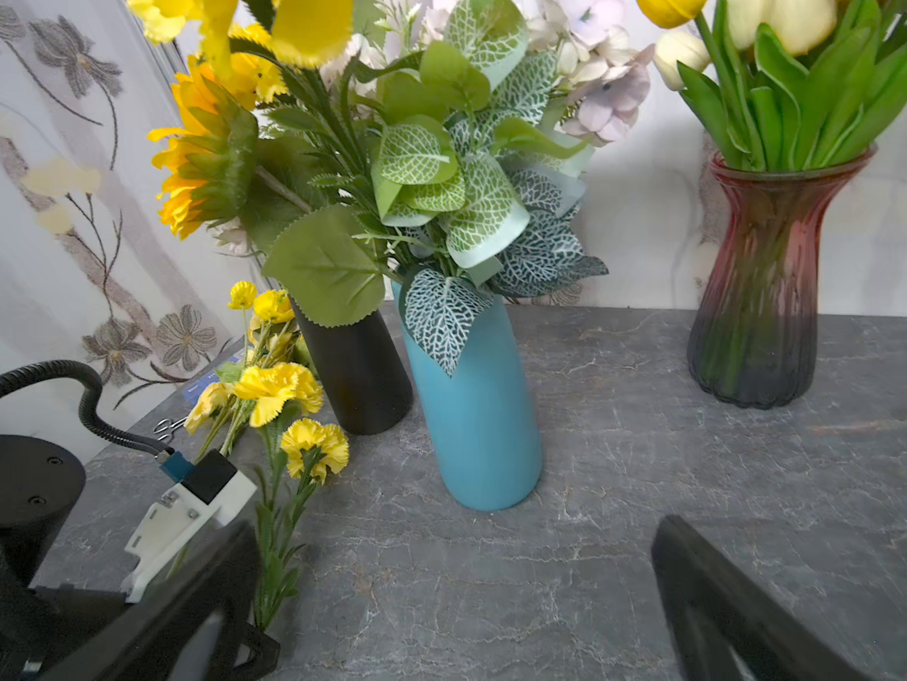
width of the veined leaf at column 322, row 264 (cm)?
The veined leaf at column 322, row 264: about 5.4 cm.
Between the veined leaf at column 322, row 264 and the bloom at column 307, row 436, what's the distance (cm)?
That's roughly 24.0 cm.
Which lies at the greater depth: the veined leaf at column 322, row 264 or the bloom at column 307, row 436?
I'd go with the bloom.
